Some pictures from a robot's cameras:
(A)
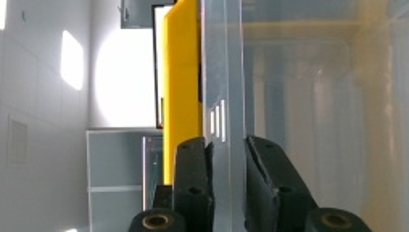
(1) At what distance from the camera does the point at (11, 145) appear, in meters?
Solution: Looks like 2.63 meters.
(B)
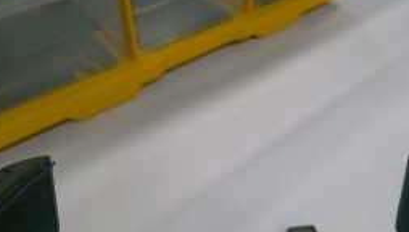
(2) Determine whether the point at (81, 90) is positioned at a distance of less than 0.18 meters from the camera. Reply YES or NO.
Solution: NO.
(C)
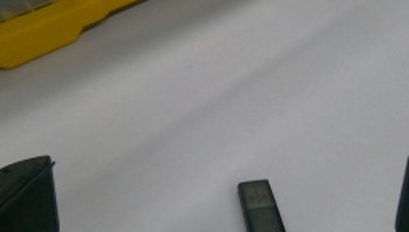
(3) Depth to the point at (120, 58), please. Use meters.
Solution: The point at (120, 58) sits about 0.24 meters away.
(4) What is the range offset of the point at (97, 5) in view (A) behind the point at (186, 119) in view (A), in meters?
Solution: About 3.94 meters.
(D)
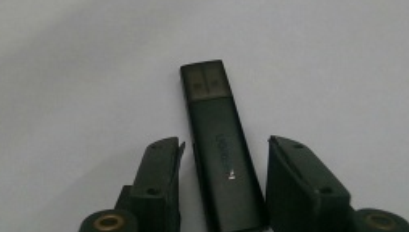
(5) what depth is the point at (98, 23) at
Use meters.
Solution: Estimated at 0.14 meters.
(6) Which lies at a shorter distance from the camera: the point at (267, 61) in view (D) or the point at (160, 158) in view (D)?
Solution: The point at (160, 158) in view (D) is nearer the lens.
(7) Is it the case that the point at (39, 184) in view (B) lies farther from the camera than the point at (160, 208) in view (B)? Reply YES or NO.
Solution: NO.
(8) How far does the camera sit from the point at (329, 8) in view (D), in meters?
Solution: It's about 0.15 meters away.
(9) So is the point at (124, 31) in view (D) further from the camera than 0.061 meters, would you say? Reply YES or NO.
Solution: YES.
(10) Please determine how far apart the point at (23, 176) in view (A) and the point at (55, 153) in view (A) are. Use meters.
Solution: ~0.47 meters
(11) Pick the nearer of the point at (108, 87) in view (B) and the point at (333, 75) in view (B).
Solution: It's the point at (108, 87) in view (B).
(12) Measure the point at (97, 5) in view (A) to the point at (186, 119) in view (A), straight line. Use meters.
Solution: ~4.32 meters
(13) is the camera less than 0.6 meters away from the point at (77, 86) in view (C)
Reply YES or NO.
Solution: YES.
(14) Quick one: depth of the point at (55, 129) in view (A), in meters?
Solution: Somewhere near 3.21 meters.
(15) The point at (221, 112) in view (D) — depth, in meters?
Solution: 0.12 meters, roughly.
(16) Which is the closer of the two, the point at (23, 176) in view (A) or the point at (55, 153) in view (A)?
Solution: The point at (23, 176) in view (A) is nearer the lens.
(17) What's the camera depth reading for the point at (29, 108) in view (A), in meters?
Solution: The depth is 2.91 meters.
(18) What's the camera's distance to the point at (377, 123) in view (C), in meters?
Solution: Close to 0.22 meters.
